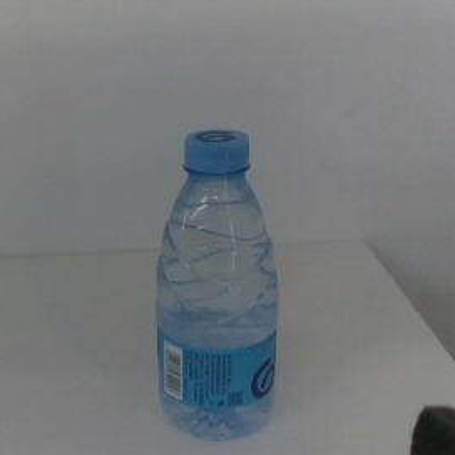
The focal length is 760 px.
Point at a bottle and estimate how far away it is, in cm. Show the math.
Position in the image: (216, 278)
Edge pixels: (158, 285), (276, 285)
Apparent span = 276 - 158 = 118 px
Real span: about 6.4 cm
Depth = focal length * real span / apparent span = 760 * 6.4 / 118 = 41.2 cm
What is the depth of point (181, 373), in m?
0.41
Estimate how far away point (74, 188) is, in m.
0.63
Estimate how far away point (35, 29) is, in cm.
57.3
